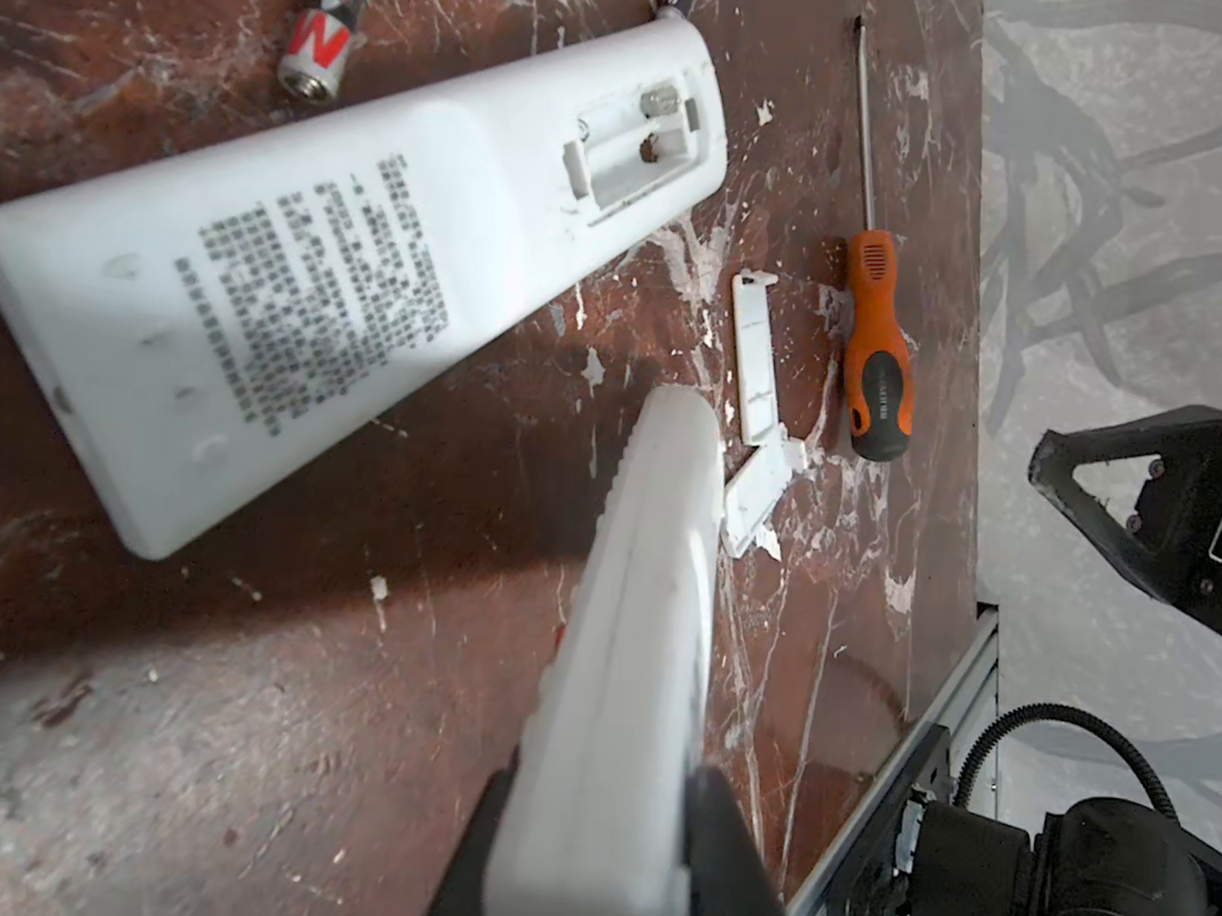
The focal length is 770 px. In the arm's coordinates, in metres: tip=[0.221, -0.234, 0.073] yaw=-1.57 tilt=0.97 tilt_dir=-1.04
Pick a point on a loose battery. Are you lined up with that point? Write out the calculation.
Loose battery: pixel (338, 0)
Going straight down, the gripper lands at: (270, 667)
Error right in the picture ≈ 0.009 m
Error up in the picture ≈ 0.113 m
Picture right, in the arm's axes = (cos(yaw), sin(yaw)) = (cos(-1.57), sin(-1.57)) = (0.001, -1.000)
Picture up, in the arm's axes = (-sin(yaw), cos(yaw)) = (1.000, 0.001)
Move = error right × picture right + error up × picture up = 0.009 × (0.001, -1.000) + 0.113 × (1.000, 0.001) = (0.113, -0.009) m
Target = tip + move = (0.221, -0.234) + (0.113, -0.009) = (0.334, -0.243) m
Distance to move = √(0.113² + (-0.009)²) = 0.113 m
Lined up (within 0.02 m)? 0.113 ≥ 0.02, so no
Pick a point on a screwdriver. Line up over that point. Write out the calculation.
Screwdriver: pixel (875, 355)
Going straight down, the gripper lands at: (270, 667)
Error right in the picture ≈ 0.287 m
Error up in the picture ≈ 0.052 m
Picture right, in the arm's axes = (cos(yaw), sin(yaw)) = (cos(-1.57), sin(-1.57)) = (0.001, -1.000)
Picture up, in the arm's axes = (-sin(yaw), cos(yaw)) = (1.000, 0.001)
Move = error right × picture right + error up × picture up = 0.287 × (0.001, -1.000) + 0.052 × (1.000, 0.001) = (0.052, -0.287) m
Target = tip + move = (0.221, -0.234) + (0.052, -0.287) = (0.273, -0.521) m
Distance to move = √(0.052² + (-0.287)²) = 0.292 m
Already lined up (within 0.02 m)? 0.292 ≥ 0.02, so no
